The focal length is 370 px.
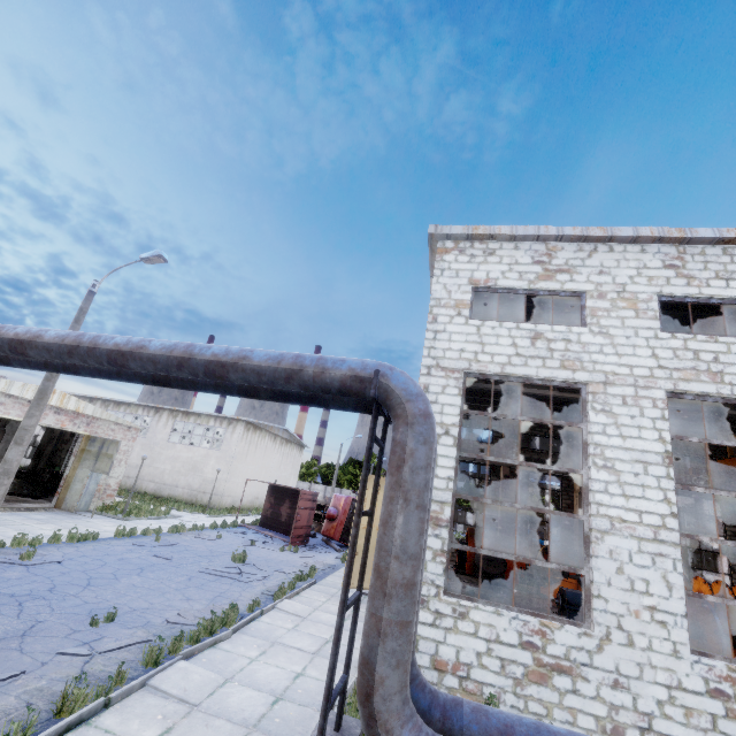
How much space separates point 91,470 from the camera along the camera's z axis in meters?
19.2

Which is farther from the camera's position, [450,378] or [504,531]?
[504,531]

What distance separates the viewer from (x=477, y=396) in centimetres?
2455

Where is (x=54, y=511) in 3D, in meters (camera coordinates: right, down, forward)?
(-16.05, 7.33, 18.84)

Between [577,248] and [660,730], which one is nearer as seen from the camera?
[660,730]

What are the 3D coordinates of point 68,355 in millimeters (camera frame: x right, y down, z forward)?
(-5161, -208, 6340)

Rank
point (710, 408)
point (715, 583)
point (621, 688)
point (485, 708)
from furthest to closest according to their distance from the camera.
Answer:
point (715, 583), point (710, 408), point (621, 688), point (485, 708)

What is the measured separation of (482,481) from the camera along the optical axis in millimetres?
49781

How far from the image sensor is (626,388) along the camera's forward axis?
339 inches

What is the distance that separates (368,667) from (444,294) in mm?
8552

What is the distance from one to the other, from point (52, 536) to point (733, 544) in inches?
775

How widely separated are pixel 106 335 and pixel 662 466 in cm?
1130

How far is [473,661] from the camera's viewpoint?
7.34 m

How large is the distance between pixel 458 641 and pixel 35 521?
1830 centimetres

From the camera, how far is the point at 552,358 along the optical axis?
9.16 meters

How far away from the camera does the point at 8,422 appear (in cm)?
2142

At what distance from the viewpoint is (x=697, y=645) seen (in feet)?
32.3

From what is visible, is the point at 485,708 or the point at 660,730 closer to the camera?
the point at 485,708

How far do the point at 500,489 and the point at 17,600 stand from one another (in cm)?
2343

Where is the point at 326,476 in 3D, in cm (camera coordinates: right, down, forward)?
(-748, 1936, 6556)

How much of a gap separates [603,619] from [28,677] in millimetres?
9975

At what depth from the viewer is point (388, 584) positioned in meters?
4.16

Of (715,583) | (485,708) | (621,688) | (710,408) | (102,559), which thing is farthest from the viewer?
(715,583)
